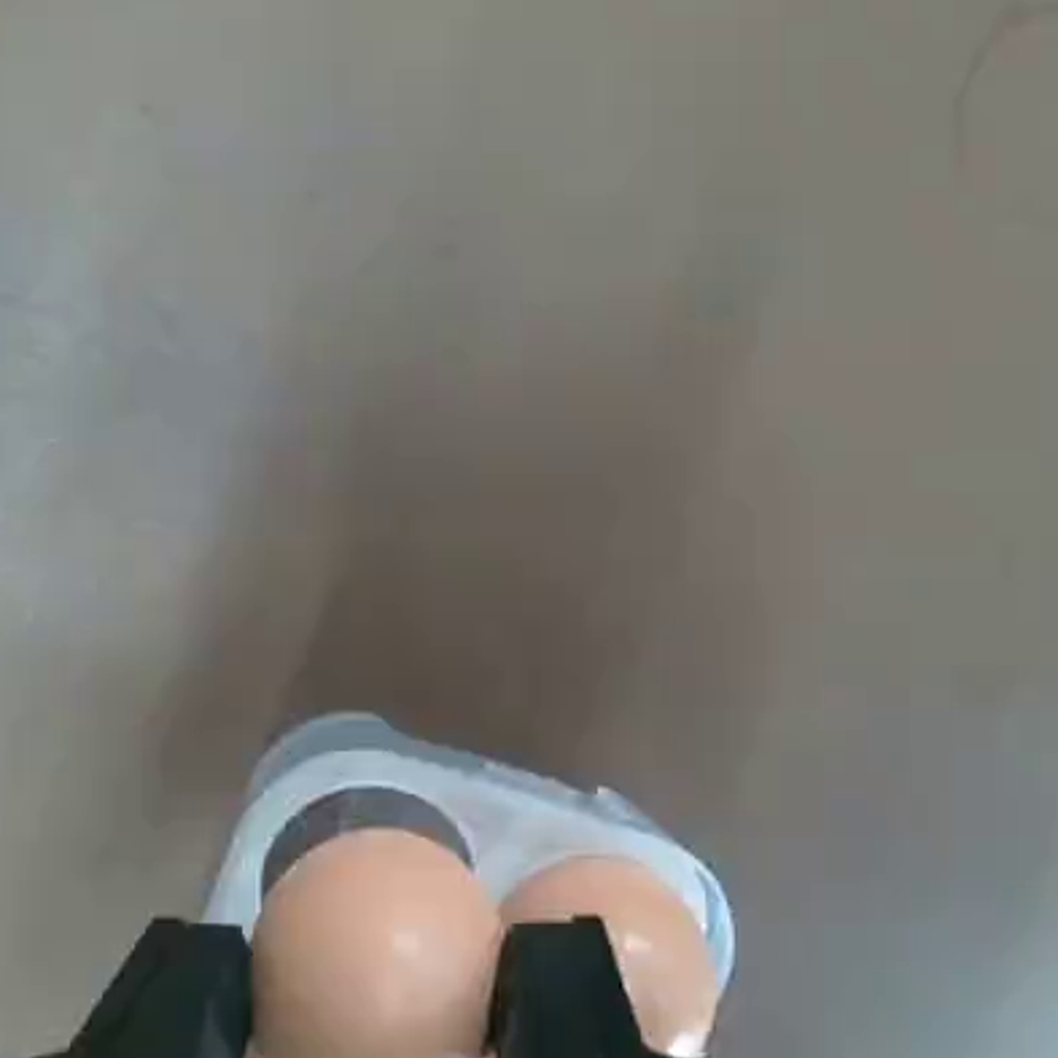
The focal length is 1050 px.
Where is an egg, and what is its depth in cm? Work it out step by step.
Pixel: (378, 930)
Endpoints: (254, 982), (491, 982)
Apparent size = 491 - 254 = 237 px
Physical size ≈ 3.0 cm
Depth = focal length * physical size / apparent size = 1050 * 3.0 / 237 = 13.3 cm
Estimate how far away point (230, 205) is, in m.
0.20
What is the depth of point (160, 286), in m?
0.20
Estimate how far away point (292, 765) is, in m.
0.19
